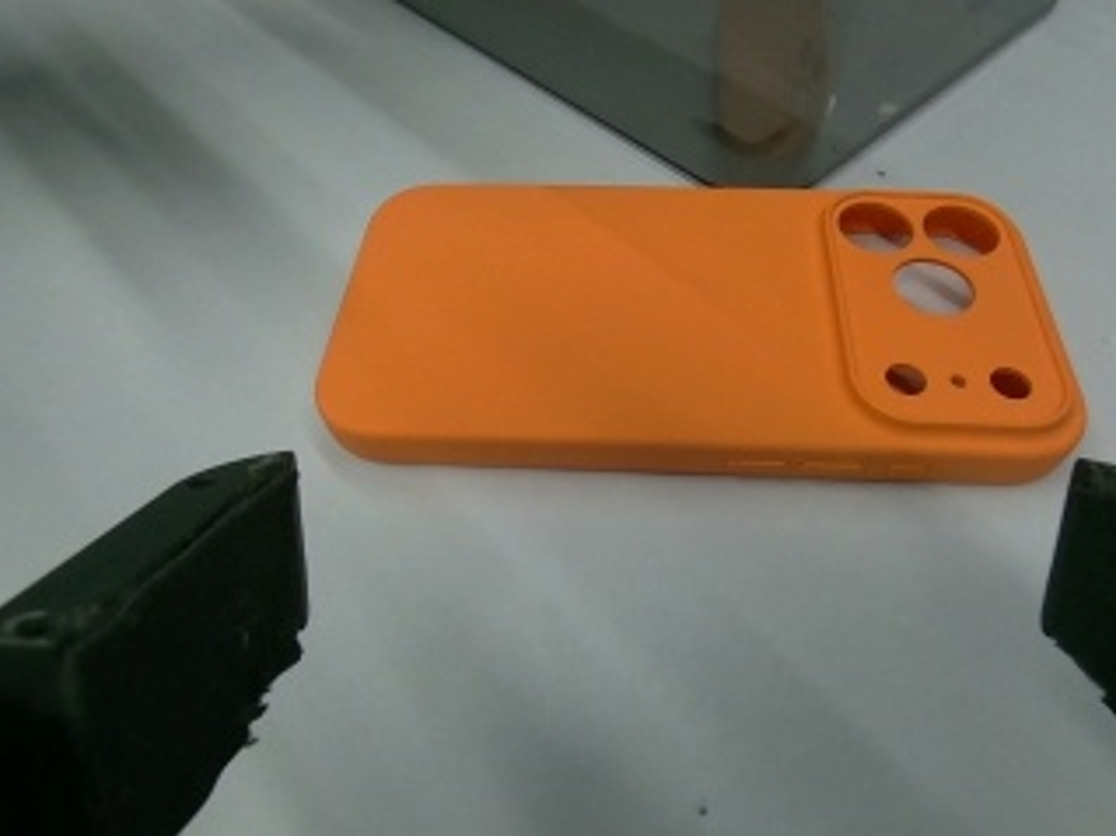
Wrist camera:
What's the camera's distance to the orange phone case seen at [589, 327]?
159 millimetres
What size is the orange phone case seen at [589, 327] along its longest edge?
148 millimetres
